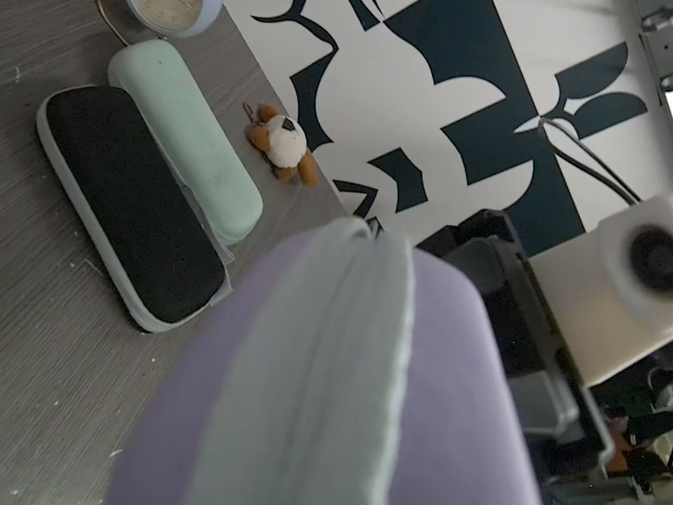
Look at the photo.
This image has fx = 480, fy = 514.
**Question:** So how far is the spot at (235,90) from the spot at (70,264)?
A) 0.224 m
B) 0.314 m
C) 0.160 m
D) 0.441 m
**Answer:** B

**Question:** So how far is the spot at (634,42) from the spot at (496,107)?
A) 0.174 m
B) 0.040 m
C) 0.084 m
D) 0.020 m
**Answer:** A

**Question:** So how far is the spot at (175,32) from the spot at (417,114)?
A) 0.383 m
B) 0.239 m
**Answer:** A

